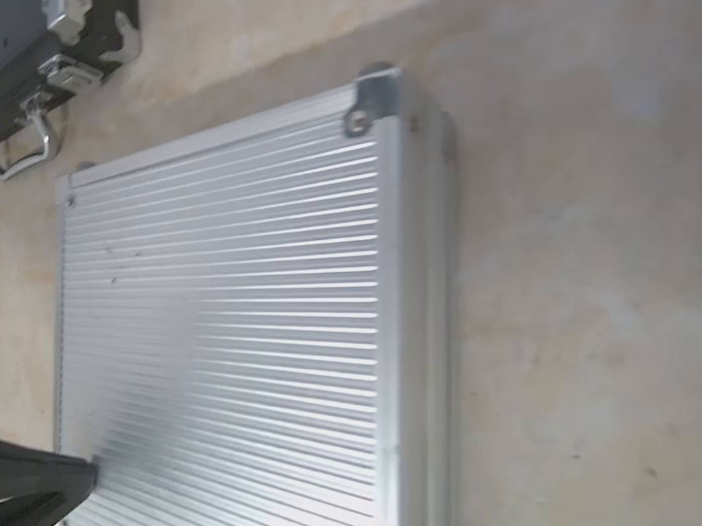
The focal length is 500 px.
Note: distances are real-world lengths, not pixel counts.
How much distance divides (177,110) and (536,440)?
0.816ft

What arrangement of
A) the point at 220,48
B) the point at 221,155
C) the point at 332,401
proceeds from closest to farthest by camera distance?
1. the point at 332,401
2. the point at 221,155
3. the point at 220,48

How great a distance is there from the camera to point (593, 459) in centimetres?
20.7

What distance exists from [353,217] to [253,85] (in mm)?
135

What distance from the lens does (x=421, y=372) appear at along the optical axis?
18.5 centimetres

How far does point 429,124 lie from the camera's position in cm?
19.6

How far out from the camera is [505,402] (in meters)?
0.219

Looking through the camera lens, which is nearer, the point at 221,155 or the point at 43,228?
the point at 221,155

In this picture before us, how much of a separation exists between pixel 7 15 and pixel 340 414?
1.057ft

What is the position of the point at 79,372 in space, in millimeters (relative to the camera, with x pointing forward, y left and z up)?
(239, 145, -56)

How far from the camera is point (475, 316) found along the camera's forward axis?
0.225 metres

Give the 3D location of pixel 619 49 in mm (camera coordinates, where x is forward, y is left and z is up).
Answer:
(209, -86, 69)

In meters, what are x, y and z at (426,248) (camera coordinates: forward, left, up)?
(0.192, -0.023, 0.005)

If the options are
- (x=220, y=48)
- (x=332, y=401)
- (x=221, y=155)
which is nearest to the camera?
(x=332, y=401)

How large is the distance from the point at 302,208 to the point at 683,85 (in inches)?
4.96

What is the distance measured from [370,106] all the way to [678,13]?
10.3 cm

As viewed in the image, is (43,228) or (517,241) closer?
(517,241)

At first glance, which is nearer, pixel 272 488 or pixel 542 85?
pixel 272 488

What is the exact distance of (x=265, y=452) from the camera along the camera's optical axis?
0.621 feet

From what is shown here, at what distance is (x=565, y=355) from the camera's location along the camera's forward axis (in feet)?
0.695

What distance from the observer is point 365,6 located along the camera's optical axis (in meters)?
0.247

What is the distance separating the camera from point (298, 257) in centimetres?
18.7

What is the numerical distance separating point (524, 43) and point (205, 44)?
0.567 ft
